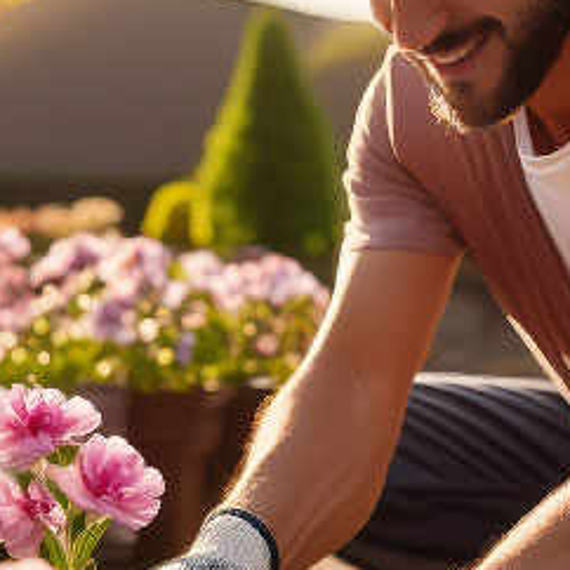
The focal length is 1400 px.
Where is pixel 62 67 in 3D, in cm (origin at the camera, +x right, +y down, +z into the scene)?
(-386, -379, 2455)

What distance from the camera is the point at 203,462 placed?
330 centimetres

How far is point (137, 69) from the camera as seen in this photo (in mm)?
24403

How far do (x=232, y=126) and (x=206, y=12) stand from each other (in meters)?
16.8

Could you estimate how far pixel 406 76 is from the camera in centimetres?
250

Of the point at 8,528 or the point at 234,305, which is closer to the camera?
the point at 8,528

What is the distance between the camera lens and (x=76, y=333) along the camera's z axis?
3319 mm

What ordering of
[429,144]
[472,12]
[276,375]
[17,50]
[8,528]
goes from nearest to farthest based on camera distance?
[8,528] < [472,12] < [429,144] < [276,375] < [17,50]

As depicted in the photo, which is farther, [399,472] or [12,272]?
[12,272]

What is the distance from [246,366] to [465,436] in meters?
0.79

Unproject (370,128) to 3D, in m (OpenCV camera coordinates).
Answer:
(0.16, -0.28, 2.54)

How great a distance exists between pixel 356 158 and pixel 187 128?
20.8 meters

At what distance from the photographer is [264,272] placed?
358 cm

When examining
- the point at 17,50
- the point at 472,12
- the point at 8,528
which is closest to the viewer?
the point at 8,528

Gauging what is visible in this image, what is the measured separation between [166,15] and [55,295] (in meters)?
22.1

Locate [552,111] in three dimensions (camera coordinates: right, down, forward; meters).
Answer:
(0.45, -0.29, 2.34)

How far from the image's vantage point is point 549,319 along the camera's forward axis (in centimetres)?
247

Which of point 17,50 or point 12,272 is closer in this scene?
point 12,272

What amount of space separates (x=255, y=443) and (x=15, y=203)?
15.3m

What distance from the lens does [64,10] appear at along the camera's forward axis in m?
25.1

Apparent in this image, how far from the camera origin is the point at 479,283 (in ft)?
30.4

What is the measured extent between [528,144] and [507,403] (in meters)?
0.65

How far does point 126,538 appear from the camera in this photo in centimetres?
301
